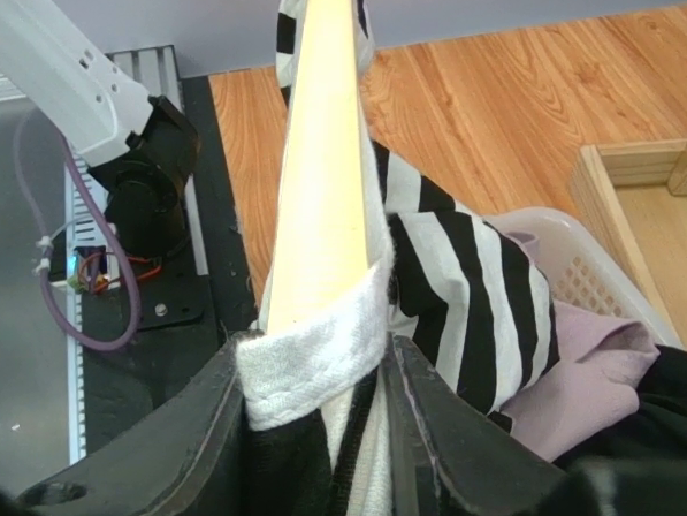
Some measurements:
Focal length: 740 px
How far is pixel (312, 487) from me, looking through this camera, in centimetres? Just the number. 11.4
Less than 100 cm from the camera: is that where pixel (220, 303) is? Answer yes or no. Yes
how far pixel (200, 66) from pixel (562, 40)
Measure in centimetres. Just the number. 44.7
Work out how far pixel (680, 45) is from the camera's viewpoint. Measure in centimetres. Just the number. 90.8
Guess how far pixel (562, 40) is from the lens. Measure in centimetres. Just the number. 91.4
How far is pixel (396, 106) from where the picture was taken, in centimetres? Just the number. 83.6
